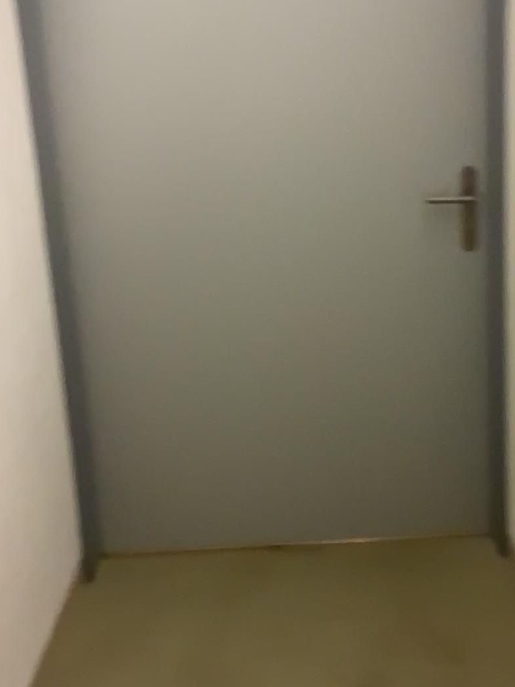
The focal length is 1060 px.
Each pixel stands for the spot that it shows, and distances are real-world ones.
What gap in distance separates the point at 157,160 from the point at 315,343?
0.66 m

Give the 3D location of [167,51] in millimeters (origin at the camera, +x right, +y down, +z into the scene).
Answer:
(-233, -757, 2748)

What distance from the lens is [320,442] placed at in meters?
3.06

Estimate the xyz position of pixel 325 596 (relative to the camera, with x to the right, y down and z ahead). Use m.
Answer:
(0.18, 0.67, 2.86)

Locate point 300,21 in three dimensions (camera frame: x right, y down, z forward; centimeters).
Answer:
(11, -83, 271)

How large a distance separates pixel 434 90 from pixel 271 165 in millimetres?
473

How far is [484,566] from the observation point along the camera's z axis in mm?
2940

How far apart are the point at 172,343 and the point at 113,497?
49 cm

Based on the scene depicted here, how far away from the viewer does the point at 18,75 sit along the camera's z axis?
8.74 ft

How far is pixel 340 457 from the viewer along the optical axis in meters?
3.07

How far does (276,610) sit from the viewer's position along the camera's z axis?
2.80m

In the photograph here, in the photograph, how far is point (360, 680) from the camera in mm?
2485

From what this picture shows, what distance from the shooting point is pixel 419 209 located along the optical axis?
2842 mm

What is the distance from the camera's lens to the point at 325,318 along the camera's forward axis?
294 cm

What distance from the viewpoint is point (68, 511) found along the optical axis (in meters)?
2.90
